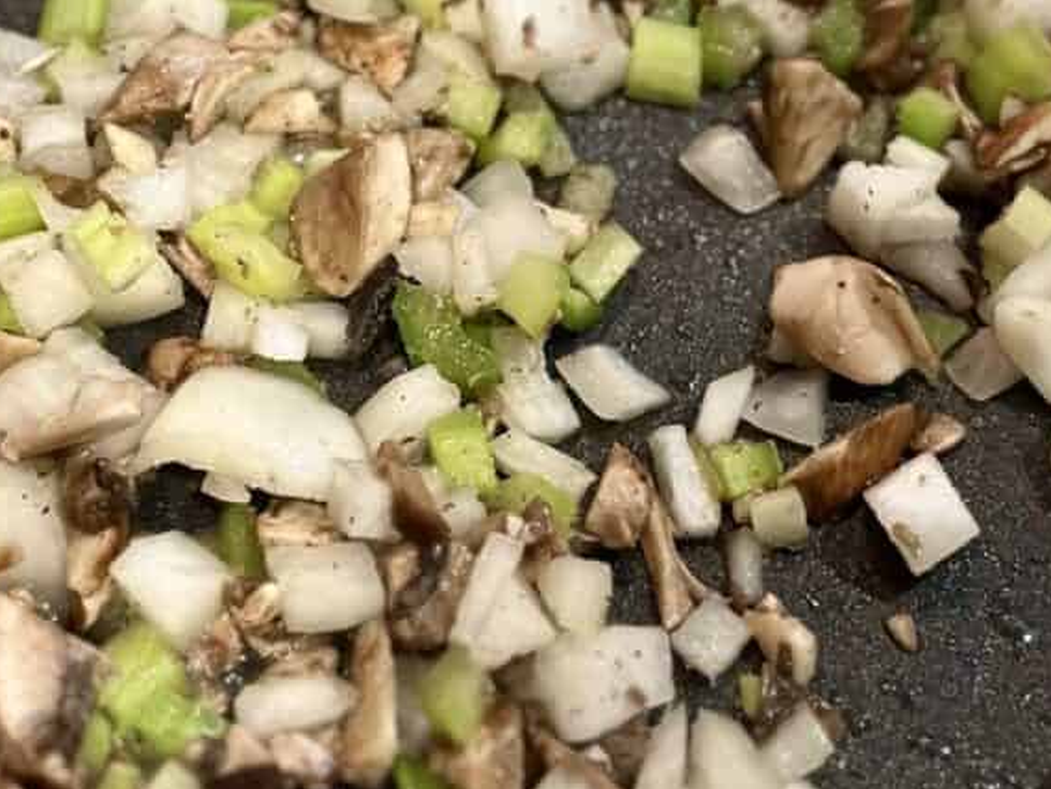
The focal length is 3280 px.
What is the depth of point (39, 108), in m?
0.36
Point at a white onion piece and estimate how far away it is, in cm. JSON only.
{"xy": [252, 432], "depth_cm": 33.7}
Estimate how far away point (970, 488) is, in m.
0.35
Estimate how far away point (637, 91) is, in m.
0.37
